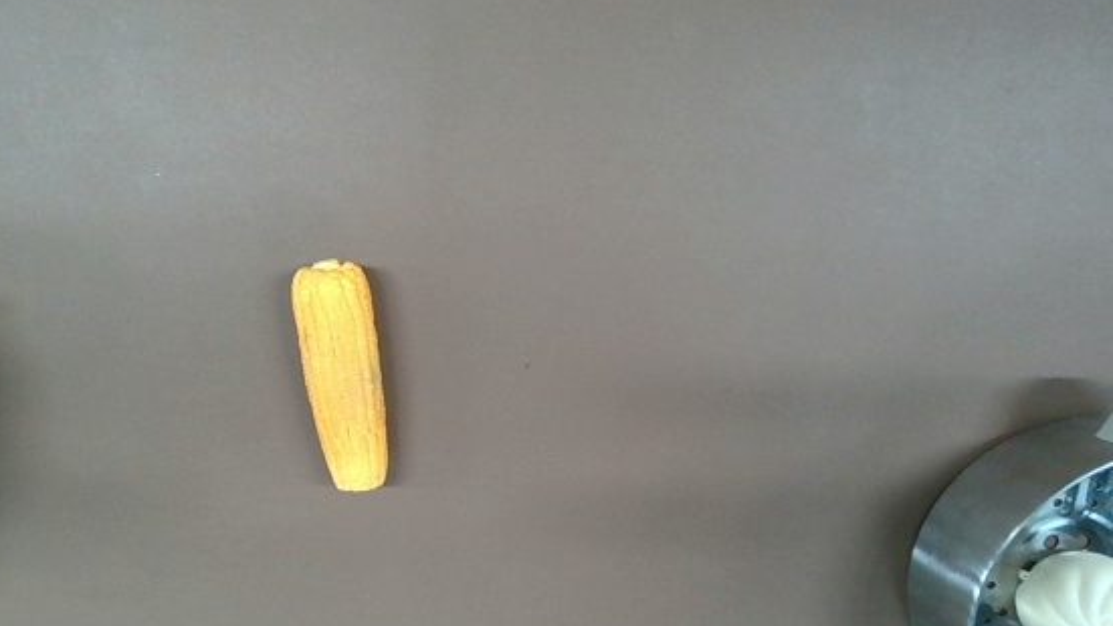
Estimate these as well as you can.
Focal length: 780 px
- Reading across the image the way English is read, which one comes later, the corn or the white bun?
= the white bun
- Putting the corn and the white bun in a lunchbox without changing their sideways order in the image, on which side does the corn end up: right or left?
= left
